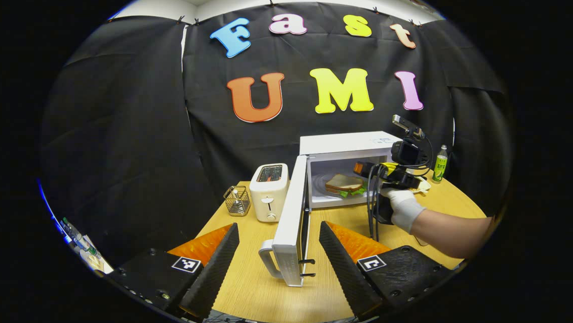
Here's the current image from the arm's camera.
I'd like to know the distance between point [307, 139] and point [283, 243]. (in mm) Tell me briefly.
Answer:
The actual distance between point [307, 139] and point [283, 243] is close to 523 mm.
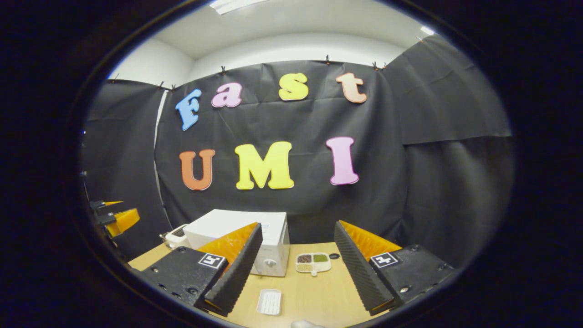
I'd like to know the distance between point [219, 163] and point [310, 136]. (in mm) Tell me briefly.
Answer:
The actual distance between point [219, 163] and point [310, 136] is close to 596 mm.
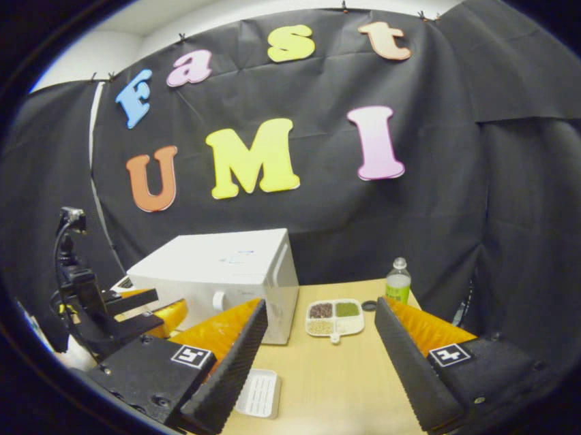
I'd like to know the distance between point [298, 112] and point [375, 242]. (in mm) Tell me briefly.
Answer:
The actual distance between point [298, 112] and point [375, 242] is close to 617 mm.
